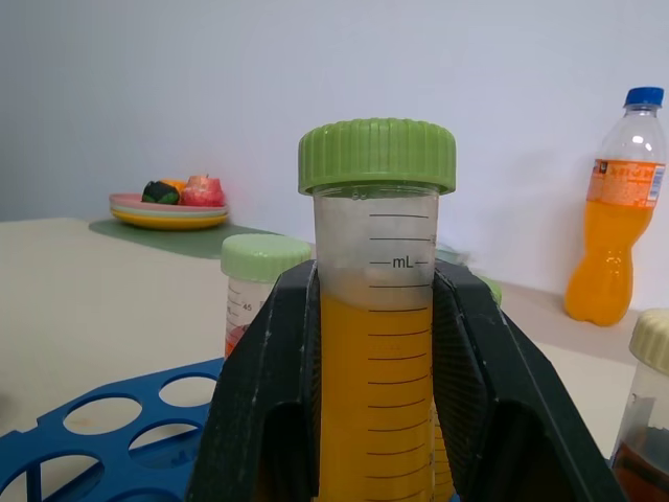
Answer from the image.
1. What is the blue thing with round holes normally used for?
It is a rack for holding tubes upright.
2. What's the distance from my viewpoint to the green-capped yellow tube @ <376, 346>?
about 82 millimetres
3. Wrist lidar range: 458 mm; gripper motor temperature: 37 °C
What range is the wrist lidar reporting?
458 mm
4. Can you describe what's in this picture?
A black gripper holds a green-lidded tube of orange liquid over a pale table, with a blue rack, other capped tubes, a soda bottle and a stack of colorful plates around it.
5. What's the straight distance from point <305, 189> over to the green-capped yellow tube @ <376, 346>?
about 36 millimetres
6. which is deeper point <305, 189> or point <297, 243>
point <297, 243>
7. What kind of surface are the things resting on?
A pale tabletop
